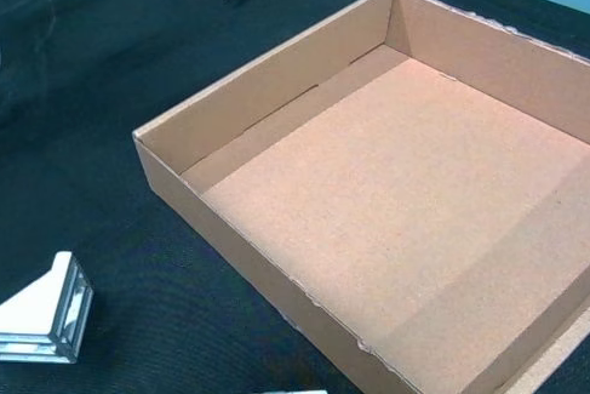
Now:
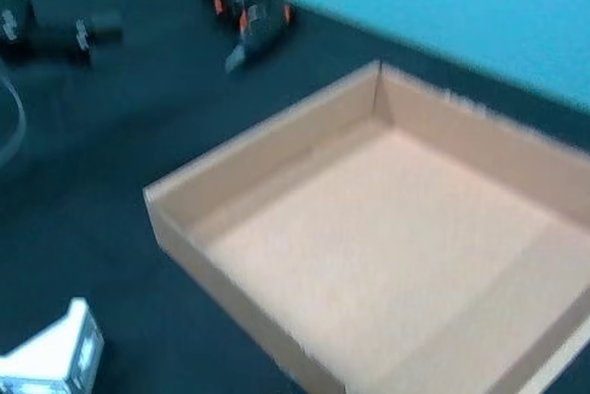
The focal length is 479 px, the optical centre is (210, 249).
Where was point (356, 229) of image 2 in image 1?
[368, 167]
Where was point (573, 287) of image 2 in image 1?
out of view
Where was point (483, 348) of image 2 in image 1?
[510, 294]
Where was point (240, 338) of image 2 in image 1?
[241, 288]
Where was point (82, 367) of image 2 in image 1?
[69, 322]
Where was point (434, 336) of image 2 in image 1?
[454, 282]
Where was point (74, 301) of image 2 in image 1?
[59, 255]
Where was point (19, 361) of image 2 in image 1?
[0, 319]
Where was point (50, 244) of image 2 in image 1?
[34, 191]
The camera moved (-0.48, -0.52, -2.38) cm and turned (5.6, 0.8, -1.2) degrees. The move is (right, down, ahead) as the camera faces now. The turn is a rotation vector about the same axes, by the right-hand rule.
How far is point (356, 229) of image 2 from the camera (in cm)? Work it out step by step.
Match in image 1: (368, 167)
Lens distortion: small
Corrected for the turn = (368, 167) rotated by (-5.6, -0.8, 1.2) degrees = (360, 218)
Shift in y = 218 - 229 = -11 px
Pixels from centre = 218 - 249 = -31 px
Depth = (focal length · move down - pixels from centre · move ahead) / shift = (479 · (-0.52) - (-31) · (-2.38)) / (-11) = (-249.08 - 73.78) / (-11) = -322.86 / (-11) = 29.4 cm
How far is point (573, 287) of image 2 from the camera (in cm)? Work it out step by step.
Match in image 1: out of view, so can't triangulate
Depth ≈ 25.3 cm
